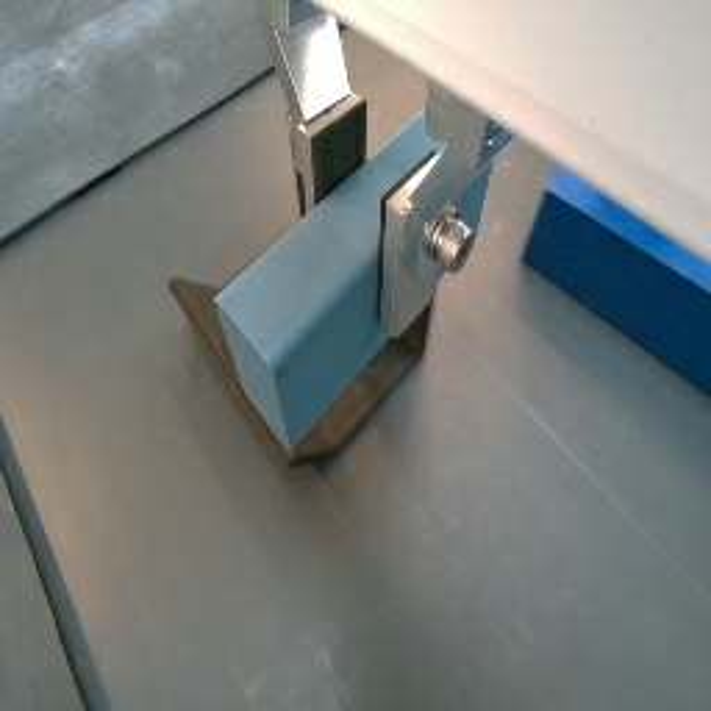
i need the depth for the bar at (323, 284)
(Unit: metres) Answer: 0.128 m.
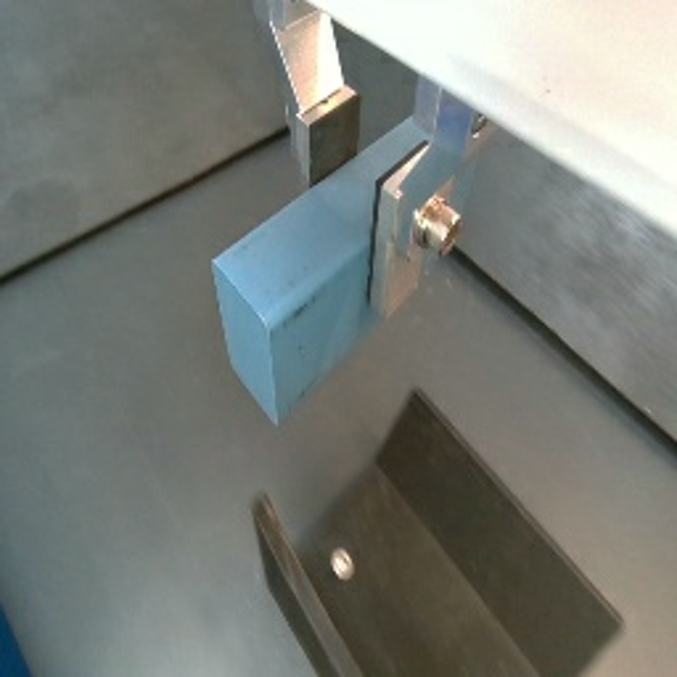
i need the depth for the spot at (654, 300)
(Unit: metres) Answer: 0.260 m.
